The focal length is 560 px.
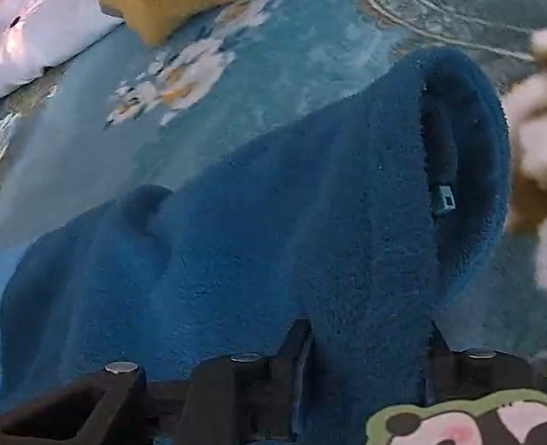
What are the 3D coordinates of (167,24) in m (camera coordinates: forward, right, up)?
(0.524, -0.107, 0.188)

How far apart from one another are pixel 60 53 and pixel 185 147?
0.480 m

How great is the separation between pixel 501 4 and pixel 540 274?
0.528 ft

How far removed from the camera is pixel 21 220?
0.529 metres

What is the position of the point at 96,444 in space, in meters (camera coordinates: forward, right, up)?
(0.067, -0.024, -0.028)

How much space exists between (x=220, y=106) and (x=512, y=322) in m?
0.270

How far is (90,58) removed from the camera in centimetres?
69.5

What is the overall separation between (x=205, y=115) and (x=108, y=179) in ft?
0.347

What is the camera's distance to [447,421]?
0.062 meters

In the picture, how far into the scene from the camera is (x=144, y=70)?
0.547 m

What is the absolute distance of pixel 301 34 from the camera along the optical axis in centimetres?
37.6

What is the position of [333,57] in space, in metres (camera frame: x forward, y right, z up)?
(0.332, 0.034, 0.099)

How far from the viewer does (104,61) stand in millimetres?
651

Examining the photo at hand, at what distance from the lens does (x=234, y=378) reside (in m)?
0.088

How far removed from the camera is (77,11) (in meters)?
0.713

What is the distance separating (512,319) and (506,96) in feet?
0.341

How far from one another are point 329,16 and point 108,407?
0.336 meters

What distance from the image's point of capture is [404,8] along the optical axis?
31.6cm
